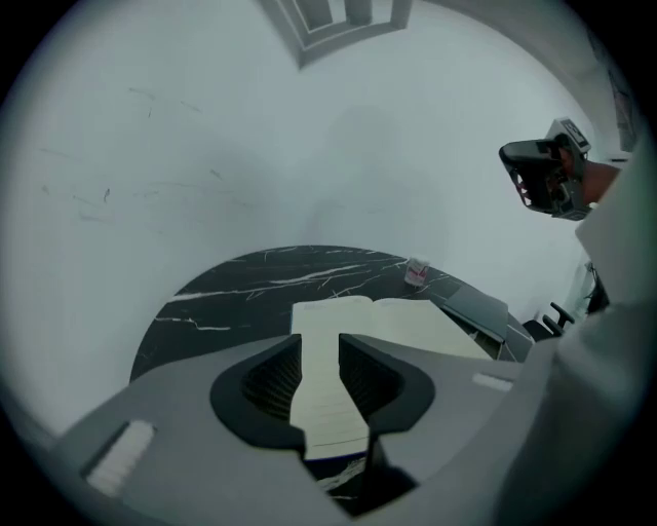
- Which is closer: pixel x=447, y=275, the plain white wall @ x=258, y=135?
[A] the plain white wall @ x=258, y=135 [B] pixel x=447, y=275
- [A]
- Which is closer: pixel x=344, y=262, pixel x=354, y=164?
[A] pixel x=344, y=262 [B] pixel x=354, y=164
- [A]
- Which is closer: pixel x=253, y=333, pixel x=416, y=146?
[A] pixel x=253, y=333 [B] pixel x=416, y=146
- [A]
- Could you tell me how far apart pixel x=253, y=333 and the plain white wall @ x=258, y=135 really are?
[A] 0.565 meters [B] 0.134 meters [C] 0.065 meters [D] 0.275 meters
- [A]
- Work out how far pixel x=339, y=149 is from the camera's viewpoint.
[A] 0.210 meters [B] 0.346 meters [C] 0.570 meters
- [C]
